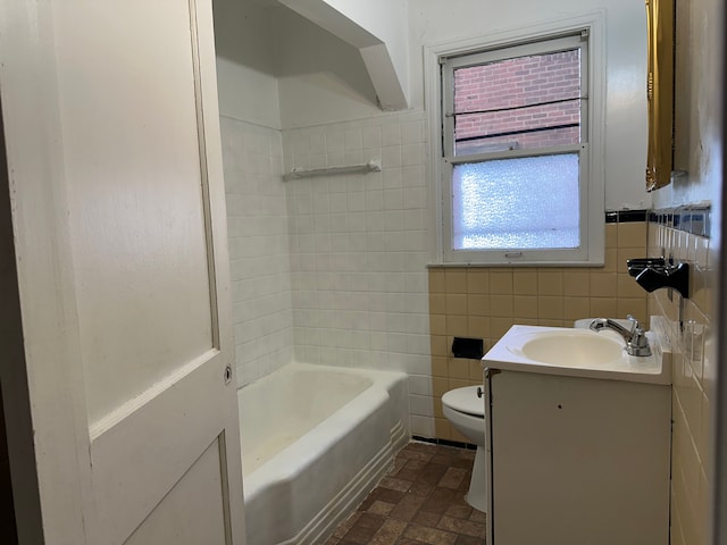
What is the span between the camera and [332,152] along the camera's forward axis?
2.91 metres

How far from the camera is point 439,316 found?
2764 millimetres

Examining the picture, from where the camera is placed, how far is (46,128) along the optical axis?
65 cm

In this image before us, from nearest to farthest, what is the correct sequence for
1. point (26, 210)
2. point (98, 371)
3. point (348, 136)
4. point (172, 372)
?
1. point (26, 210)
2. point (98, 371)
3. point (172, 372)
4. point (348, 136)

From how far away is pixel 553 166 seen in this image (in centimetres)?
249

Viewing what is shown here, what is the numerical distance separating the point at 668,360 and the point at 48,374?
53.7 inches

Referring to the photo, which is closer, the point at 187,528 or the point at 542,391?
the point at 187,528

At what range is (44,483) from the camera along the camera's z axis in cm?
62

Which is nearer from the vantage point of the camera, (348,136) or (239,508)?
(239,508)

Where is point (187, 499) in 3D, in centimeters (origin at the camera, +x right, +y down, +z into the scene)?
(-37, 47, 104)

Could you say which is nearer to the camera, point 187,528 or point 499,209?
point 187,528

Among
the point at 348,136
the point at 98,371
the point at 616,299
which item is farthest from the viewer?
the point at 348,136

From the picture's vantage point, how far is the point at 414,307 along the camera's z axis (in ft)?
9.27

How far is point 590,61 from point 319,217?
1.63m

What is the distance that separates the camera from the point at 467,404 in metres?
2.32

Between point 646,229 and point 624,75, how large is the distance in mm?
715

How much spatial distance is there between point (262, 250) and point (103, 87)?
2.11 m

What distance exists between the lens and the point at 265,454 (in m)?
2.66

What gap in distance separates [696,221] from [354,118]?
226 cm

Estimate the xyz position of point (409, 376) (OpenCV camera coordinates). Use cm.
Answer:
(27, 60, 288)

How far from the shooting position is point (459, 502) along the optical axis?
89.0 inches

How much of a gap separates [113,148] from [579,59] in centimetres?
231

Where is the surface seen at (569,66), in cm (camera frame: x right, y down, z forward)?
(101, -101, 243)
